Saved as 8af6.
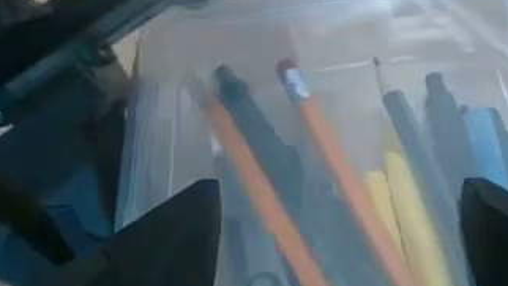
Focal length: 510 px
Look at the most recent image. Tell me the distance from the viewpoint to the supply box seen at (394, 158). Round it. 6 inches.
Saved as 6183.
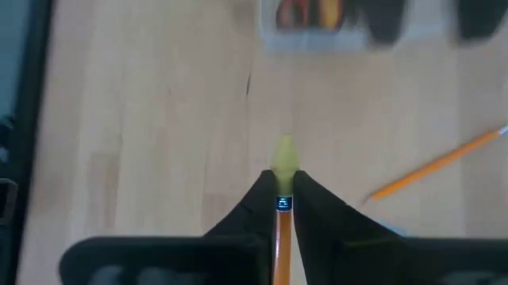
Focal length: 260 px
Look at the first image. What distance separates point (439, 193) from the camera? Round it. 6 inches.
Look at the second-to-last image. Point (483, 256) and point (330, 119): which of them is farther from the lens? Point (330, 119).
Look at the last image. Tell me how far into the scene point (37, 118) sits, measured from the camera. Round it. 11 inches.
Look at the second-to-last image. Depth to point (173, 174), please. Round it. 6 inches.
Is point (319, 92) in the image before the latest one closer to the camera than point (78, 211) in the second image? Yes.
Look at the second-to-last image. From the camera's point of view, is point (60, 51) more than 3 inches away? Yes.
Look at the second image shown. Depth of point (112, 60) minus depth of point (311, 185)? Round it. 8 inches.
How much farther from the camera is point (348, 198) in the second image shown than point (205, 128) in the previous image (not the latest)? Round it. 4 inches.
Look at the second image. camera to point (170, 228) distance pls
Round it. 11 inches.
